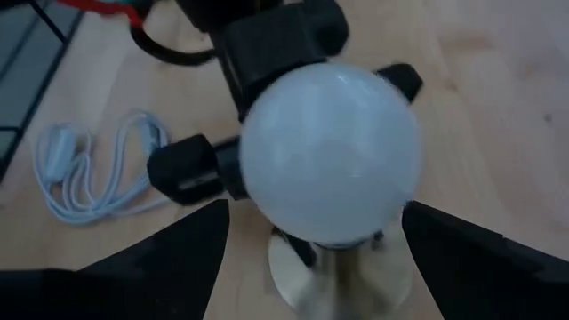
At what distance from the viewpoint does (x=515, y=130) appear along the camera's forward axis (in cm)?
24.0

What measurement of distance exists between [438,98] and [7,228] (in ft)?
1.541

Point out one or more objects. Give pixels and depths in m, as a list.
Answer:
- white globe (329, 164): 0.093 m

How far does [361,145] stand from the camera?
0.092 metres

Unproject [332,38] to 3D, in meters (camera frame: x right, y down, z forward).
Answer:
(0.026, -0.070, 0.164)

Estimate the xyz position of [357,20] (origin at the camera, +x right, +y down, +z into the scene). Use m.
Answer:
(0.088, -0.174, 0.355)

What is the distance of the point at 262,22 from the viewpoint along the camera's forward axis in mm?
154

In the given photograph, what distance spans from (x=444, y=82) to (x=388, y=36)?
87 mm

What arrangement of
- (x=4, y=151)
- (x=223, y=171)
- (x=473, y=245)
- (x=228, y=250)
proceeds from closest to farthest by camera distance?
(x=473, y=245) < (x=223, y=171) < (x=228, y=250) < (x=4, y=151)

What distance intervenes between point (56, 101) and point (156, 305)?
465 millimetres

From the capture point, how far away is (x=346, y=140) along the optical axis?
92 millimetres

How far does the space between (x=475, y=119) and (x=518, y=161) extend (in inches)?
1.94

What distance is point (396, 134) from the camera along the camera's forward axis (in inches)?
3.74

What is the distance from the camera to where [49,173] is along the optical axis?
0.325m

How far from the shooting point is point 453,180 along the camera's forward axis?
23.1 cm

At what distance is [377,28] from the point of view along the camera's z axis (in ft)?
1.106

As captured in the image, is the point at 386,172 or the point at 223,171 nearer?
the point at 386,172

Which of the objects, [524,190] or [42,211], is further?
[42,211]
